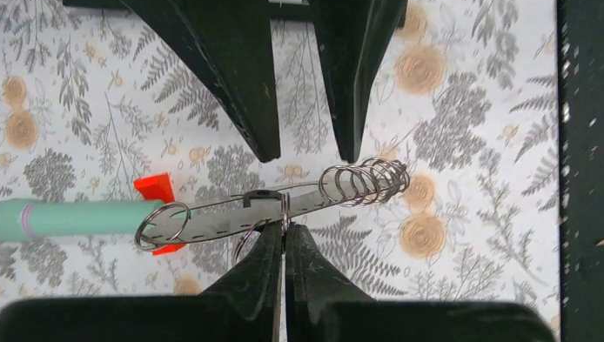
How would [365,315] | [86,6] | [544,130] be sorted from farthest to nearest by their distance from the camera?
[86,6], [544,130], [365,315]

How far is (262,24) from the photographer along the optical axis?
0.146 meters

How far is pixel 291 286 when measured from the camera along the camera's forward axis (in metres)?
0.084

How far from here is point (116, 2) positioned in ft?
1.148

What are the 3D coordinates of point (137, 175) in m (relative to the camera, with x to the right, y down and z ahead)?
(-0.168, 0.005, 0.378)

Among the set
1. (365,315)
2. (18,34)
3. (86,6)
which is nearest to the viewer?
(365,315)

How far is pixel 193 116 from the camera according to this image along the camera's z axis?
36.5cm

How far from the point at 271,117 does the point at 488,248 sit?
0.265m

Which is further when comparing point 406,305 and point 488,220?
point 488,220

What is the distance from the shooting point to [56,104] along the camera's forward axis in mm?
387

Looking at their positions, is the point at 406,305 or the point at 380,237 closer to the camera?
the point at 406,305

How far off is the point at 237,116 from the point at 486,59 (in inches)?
10.53

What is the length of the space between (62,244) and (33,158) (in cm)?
9.8

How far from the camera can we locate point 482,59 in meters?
0.322

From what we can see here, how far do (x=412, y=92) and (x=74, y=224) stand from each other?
1.118 feet

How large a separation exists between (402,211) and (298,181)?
0.325ft

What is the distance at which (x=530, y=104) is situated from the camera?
1.044 ft

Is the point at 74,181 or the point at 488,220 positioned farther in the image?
the point at 74,181

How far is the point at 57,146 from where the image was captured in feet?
1.282

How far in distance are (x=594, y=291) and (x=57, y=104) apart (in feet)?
1.778

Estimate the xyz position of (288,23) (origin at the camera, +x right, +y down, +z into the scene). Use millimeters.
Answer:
(-12, -133, 345)

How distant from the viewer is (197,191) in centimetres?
37.0

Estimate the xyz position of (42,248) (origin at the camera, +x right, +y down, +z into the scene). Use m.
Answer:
(-0.289, 0.086, 0.403)
